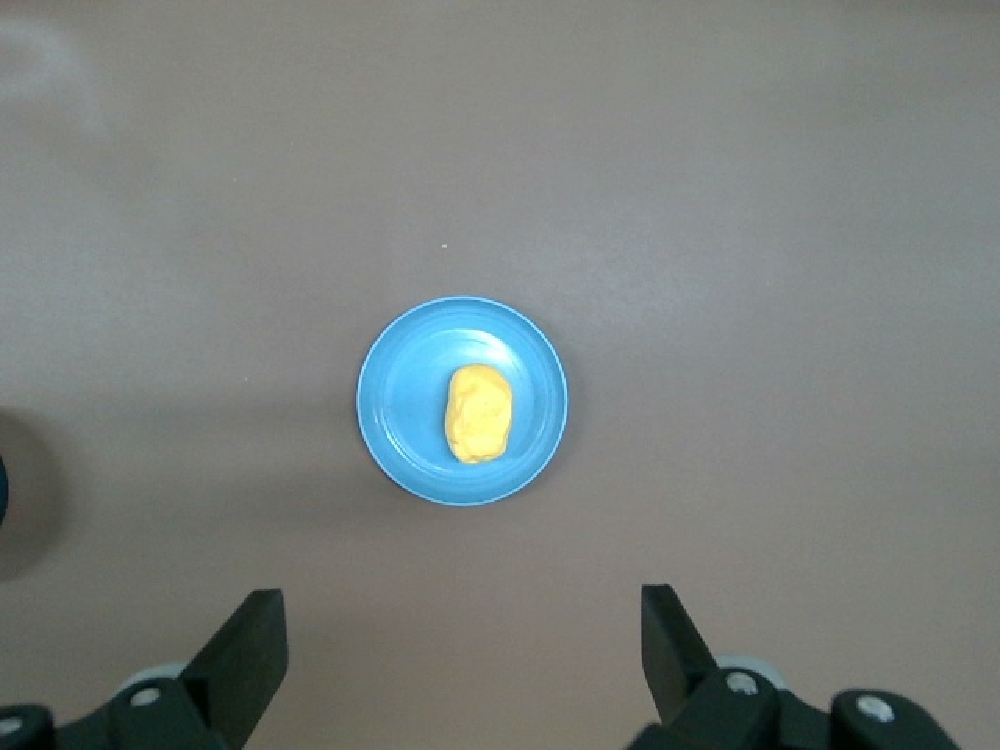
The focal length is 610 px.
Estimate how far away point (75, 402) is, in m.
0.592
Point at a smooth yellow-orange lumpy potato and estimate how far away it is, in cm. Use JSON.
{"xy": [480, 397], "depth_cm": 54.5}
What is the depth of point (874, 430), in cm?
59.5
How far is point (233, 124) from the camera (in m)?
0.572
